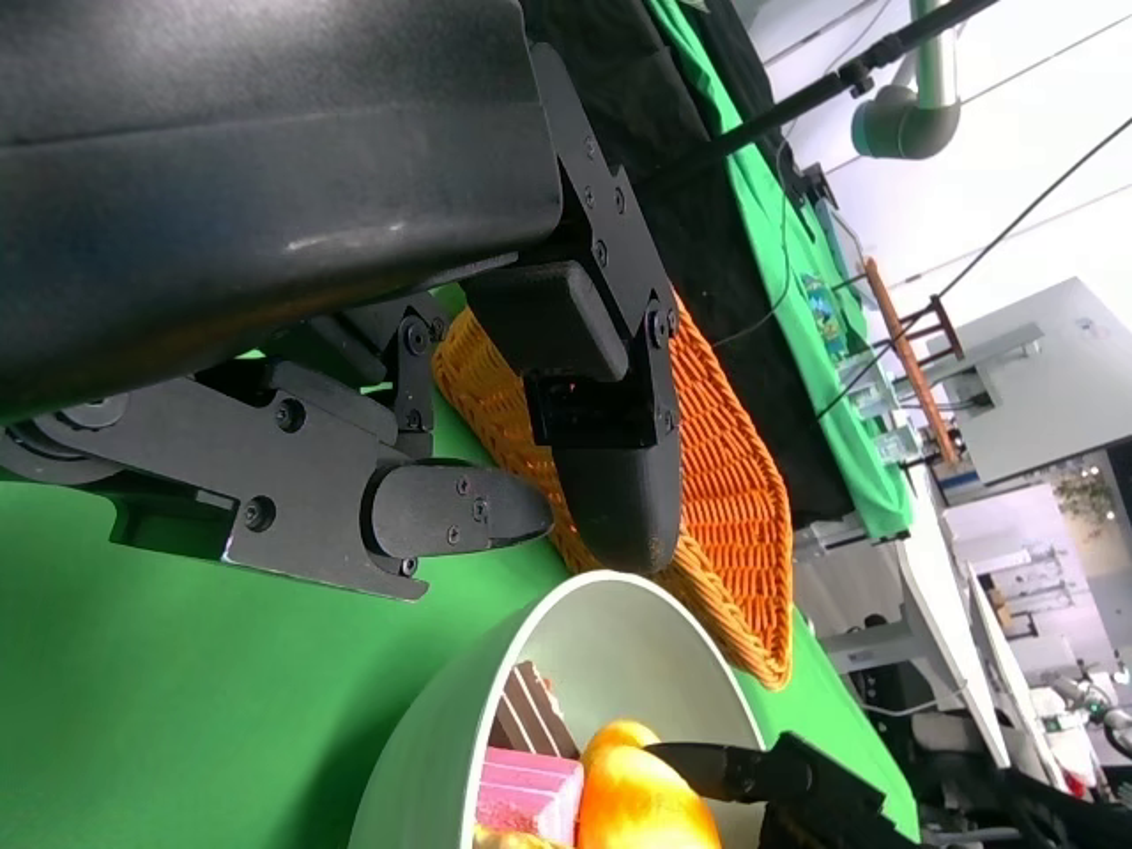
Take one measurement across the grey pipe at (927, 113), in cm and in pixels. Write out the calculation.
Actual span ≈ 14.9 cm
Opposite edges: (897, 82), (951, 138)
Apparent span = sqrt((951 - 897)^2 + (138 - 82)^2) = 78 px
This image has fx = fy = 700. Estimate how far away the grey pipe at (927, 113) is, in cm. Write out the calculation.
Depth = focal length * actual span / apparent span = 700 * 14.9 / 78 = 133.7 cm
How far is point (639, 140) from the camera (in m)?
0.833
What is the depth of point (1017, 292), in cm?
184.3
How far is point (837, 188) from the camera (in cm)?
175.7
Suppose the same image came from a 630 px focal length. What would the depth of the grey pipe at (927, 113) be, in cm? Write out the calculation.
Depth = focal length * actual span / apparent span = 630 * 14.9 / 78 = 120.3 cm
